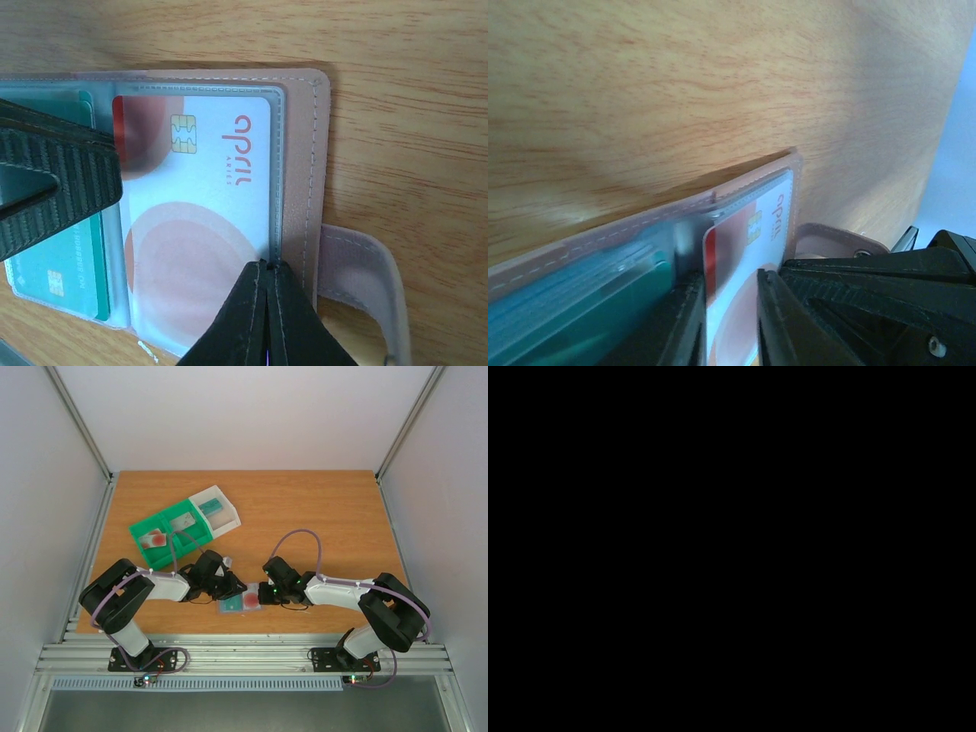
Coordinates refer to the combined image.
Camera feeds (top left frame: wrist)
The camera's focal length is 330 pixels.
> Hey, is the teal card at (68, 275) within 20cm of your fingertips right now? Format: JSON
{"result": true}
